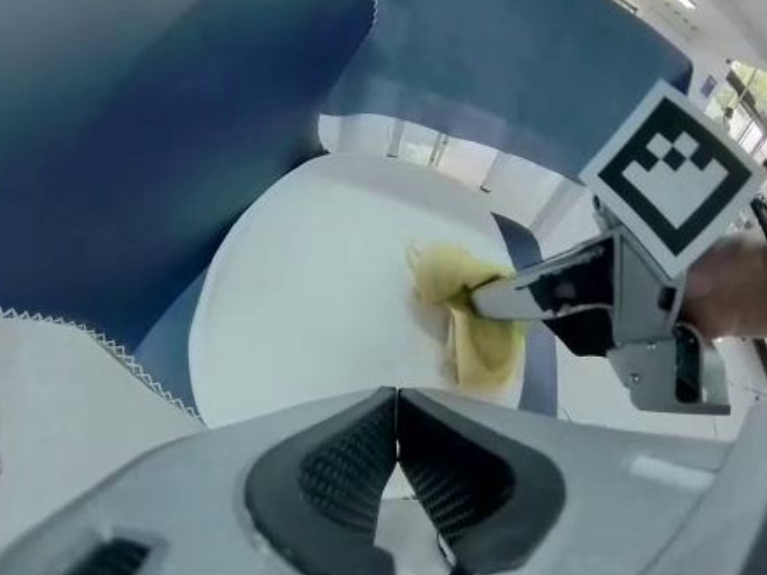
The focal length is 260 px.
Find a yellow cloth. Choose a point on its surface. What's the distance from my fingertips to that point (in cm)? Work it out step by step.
Where the fingertips would meet: at (414, 382), depth ≈ 11.0 cm
Yellow cloth: at (483, 348), depth ≈ 20.1 cm
Forward = object depth - fingertip depth = 20.1 - 11.0 = 9.1 cm
Right of the fingertips ≈ 6.2 cm
Down from the fingertips ≈ 1.7 cm
Total distance = sqrt(forward^2 + right^2 + down^2) = sqrt(9.1^2 + 6.2^2 + 1.7^2) = 11.1 cm
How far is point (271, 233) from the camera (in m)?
0.249
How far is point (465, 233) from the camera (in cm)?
31.4
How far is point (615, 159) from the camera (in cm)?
9.3
